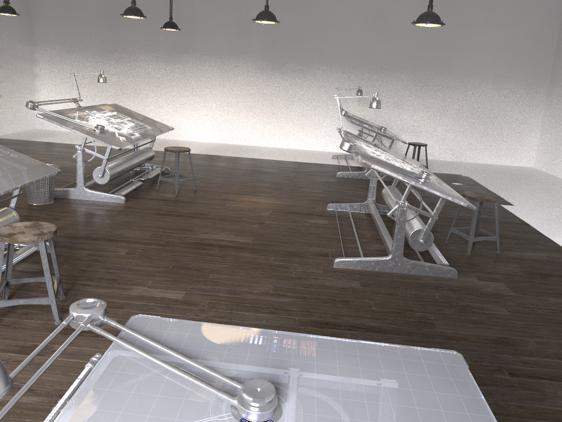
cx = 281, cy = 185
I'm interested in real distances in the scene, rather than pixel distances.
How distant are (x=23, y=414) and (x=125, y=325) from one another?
117 centimetres

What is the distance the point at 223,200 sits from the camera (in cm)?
566

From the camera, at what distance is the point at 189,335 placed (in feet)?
4.23

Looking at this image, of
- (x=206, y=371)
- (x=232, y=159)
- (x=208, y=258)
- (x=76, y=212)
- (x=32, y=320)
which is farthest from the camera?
(x=232, y=159)

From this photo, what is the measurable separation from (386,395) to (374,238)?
3.64 meters

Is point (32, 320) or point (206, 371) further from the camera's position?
point (32, 320)

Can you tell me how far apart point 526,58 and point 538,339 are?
7977 millimetres

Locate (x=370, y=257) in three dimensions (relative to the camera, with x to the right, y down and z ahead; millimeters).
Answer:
(714, 574, 3890)

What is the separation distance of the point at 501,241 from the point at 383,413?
170 inches

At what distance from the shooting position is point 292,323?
9.73 ft

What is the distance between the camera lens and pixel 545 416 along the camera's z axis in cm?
228

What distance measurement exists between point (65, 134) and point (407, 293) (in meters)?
8.41

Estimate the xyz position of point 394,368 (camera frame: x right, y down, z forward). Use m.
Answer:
(0.29, 0.46, 1.23)

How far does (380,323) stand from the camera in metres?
3.04

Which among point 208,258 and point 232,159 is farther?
point 232,159

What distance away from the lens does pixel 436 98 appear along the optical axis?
31.9ft

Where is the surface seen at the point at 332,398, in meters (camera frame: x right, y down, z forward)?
(0.11, 0.48, 1.09)

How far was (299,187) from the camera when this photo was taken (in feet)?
21.7

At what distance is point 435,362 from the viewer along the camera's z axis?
1.27 meters

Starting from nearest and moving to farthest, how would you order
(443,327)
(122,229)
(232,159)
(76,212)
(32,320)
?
(32,320) < (443,327) < (122,229) < (76,212) < (232,159)

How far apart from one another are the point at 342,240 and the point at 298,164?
3881 mm

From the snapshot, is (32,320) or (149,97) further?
(149,97)

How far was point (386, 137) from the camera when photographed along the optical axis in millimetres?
7400
